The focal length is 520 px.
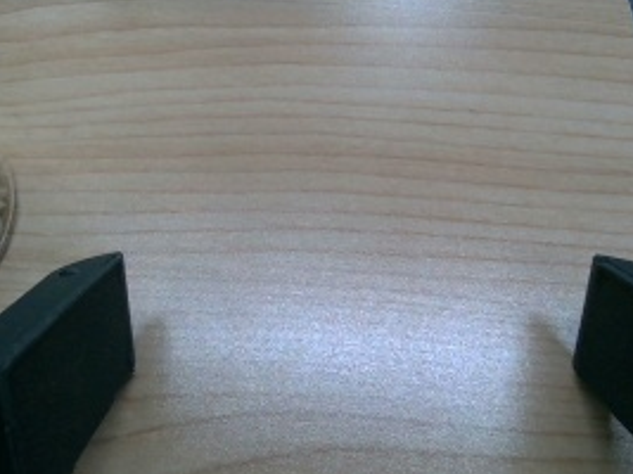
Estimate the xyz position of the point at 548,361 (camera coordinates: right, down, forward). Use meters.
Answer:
(0.045, 0.024, 0.100)

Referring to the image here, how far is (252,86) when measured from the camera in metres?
0.135

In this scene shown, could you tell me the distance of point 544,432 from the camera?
0.094m

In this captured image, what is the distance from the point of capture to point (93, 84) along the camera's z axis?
0.134 metres

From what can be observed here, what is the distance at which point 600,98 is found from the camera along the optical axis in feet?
0.440

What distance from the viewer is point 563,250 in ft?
0.368

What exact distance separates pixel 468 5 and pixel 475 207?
7.0 centimetres

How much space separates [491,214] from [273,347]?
0.187 ft

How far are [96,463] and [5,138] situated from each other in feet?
0.272

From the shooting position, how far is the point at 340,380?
0.098 metres

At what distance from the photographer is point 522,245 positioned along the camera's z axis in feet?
0.370

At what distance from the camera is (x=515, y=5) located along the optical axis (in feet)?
0.497

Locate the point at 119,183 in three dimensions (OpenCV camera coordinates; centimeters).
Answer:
(-4.6, -1.2, 11.9)

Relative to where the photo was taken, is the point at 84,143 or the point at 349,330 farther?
the point at 84,143

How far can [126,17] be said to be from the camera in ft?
0.483

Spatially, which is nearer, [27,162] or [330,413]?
[330,413]

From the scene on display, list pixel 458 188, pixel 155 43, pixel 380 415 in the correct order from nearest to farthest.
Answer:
pixel 380 415
pixel 458 188
pixel 155 43

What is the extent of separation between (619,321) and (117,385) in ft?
0.265

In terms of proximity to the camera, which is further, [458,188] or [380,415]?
[458,188]

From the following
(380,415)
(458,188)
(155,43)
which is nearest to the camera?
(380,415)

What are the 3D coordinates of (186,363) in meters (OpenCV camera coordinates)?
(-0.025, 0.025, 0.099)

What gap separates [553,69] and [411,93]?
40 millimetres
